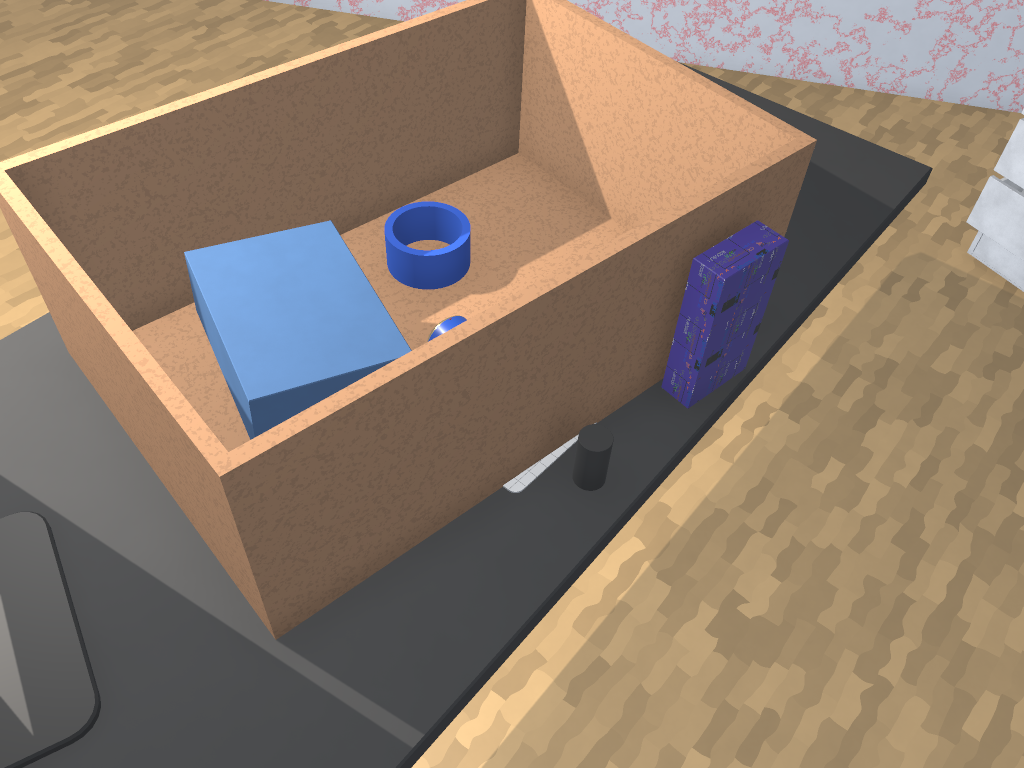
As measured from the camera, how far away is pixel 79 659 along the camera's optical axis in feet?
2.255

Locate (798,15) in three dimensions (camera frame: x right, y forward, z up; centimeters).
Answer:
(91.4, 288.1, 117.6)

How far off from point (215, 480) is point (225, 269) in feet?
0.975

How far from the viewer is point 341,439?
0.611m

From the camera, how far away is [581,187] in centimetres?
109.9

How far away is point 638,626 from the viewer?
5.527 feet

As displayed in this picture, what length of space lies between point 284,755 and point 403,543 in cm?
18.6

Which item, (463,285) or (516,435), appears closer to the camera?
(516,435)

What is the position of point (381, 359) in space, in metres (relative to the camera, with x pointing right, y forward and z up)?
(-0.108, 0.746, 0.020)

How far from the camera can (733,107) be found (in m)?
0.862

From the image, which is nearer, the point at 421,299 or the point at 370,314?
the point at 370,314

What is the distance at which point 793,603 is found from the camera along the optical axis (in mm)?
1729

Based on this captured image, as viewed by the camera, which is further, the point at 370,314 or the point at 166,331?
the point at 166,331

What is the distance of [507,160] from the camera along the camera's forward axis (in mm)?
1154

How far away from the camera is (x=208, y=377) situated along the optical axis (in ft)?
2.921

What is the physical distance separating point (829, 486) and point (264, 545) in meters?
1.547

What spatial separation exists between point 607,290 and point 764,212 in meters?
0.209
